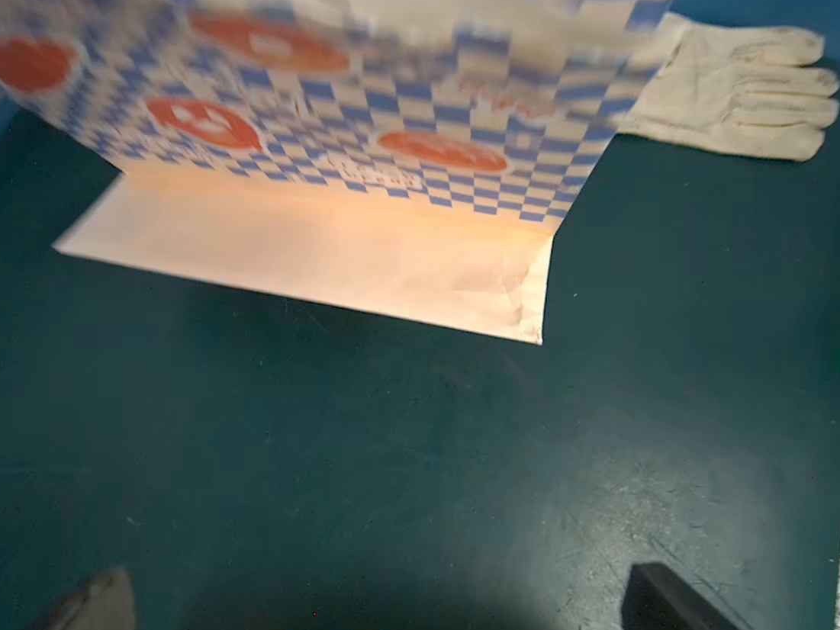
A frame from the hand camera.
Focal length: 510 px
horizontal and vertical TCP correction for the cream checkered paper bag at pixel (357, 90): 10 mm to the left and 58 mm up
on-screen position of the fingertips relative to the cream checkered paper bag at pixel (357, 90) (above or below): below
